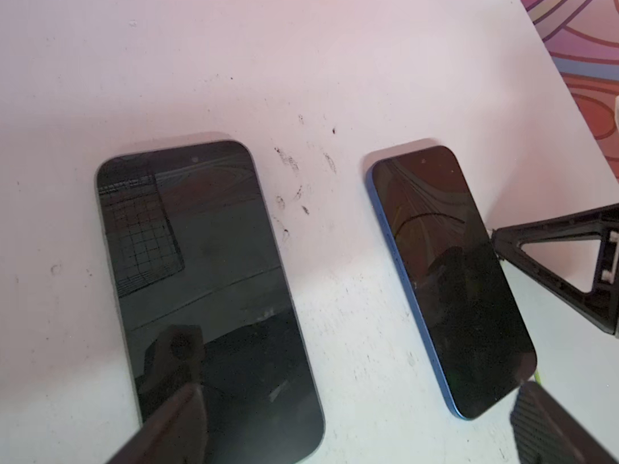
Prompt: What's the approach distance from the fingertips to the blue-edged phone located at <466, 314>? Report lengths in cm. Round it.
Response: The blue-edged phone located at <466, 314> is 11cm ahead.

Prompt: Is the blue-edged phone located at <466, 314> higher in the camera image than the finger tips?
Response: Yes.

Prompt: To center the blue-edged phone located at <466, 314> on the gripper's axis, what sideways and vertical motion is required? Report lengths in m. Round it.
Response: Shift 0.07m to the right and 0.08m down.

